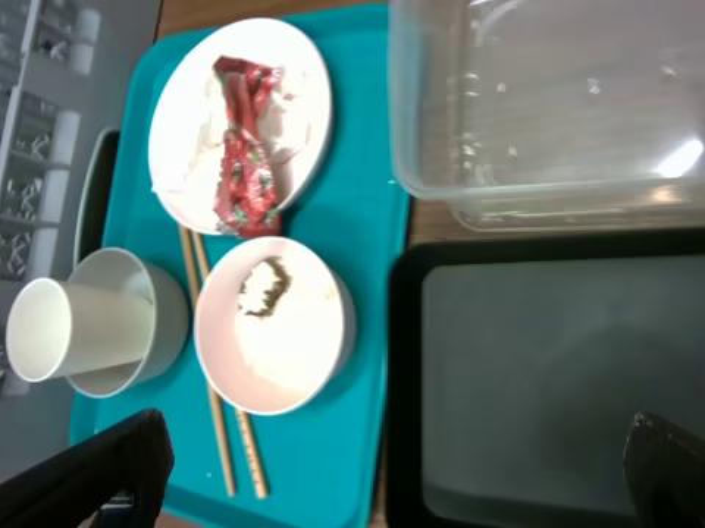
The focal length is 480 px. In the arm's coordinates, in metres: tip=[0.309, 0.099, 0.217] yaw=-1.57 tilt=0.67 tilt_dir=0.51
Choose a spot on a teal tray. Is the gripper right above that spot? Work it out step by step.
Teal tray: at (319, 442)
Where the gripper would land: (523, 365)
Gap right in the image ≈ -0.147 m
Gap up in the image ≈ -0.061 m
Image right, in the arm's axes = (cos(yaw), sin(yaw)) = (cos(-1.57), sin(-1.57)) = (0.001, -1.000)
Image up, in the arm's axes = (-sin(yaw), cos(yaw)) = (1.000, 0.001)
Move = gap right × image right + gap up × image up = -0.147 × (0.001, -1.000) + (-0.061) × (1.000, 0.001) = (-0.061, 0.147) m
Goal = tip + move = (0.309, 0.099) + (-0.061, 0.147) = (0.248, 0.246) m
Distance to move = √((-0.061)² + 0.147²) = 0.159 m
Lined up (within 0.02 m)? 0.159 ≥ 0.02, so no
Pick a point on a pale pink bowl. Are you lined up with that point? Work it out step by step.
Pale pink bowl: at (260, 396)
Where the gripper would land: (523, 365)
Gap right in the image ≈ -0.175 m
Gap up in the image ≈ -0.026 m
Image right, in the arm's axes = (cos(yaw), sin(yaw)) = (cos(-1.57), sin(-1.57)) = (0.001, -1.000)
Image up, in the arm's axes = (-sin(yaw), cos(yaw)) = (1.000, 0.001)
Move = gap right × image right + gap up × image up = -0.175 × (0.001, -1.000) + (-0.026) × (1.000, 0.001) = (-0.026, 0.175) m
Goal = tip + move = (0.309, 0.099) + (-0.026, 0.175) = (0.283, 0.274) m
Distance to move = √((-0.026)² + 0.175²) = 0.177 m
Lined up (within 0.02 m)? 0.177 ≥ 0.02, so no
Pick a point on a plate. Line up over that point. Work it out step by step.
Plate: at (263, 41)
Where the gripper would land: (523, 365)
Gap right in the image ≈ -0.205 m
Gap up in the image ≈ 0.263 m
Image right, in the arm's axes = (cos(yaw), sin(yaw)) = (cos(-1.57), sin(-1.57)) = (0.001, -1.000)
Image up, in the arm's axes = (-sin(yaw), cos(yaw)) = (1.000, 0.001)
Move = gap right × image right + gap up × image up = -0.205 × (0.001, -1.000) + 0.263 × (1.000, 0.001) = (0.263, 0.205) m
Goal = tip + move = (0.309, 0.099) + (0.263, 0.205) = (0.572, 0.304) m
Distance to move = √(0.263² + 0.205²) = 0.333 m
Lined up to begin with (within 0.02 m)? 0.333 ≥ 0.02, so no
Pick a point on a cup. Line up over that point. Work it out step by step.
Cup: at (78, 332)
Where the gripper would land: (523, 365)
Gap right in the image ≈ -0.300 m
Gap up in the image ≈ 0.017 m
Image right, in the arm's axes = (cos(yaw), sin(yaw)) = (cos(-1.57), sin(-1.57)) = (0.001, -1.000)
Image up, in the arm's axes = (-sin(yaw), cos(yaw)) = (1.000, 0.001)
Move = gap right × image right + gap up × image up = -0.300 × (0.001, -1.000) + 0.017 × (1.000, 0.001) = (0.017, 0.300) m
Goal = tip + move = (0.309, 0.099) + (0.017, 0.300) = (0.326, 0.399) m
Distance to move = √(0.017² + 0.300²) = 0.300 m
Lined up to begin with (within 0.02 m)? 0.300 ≥ 0.02, so no
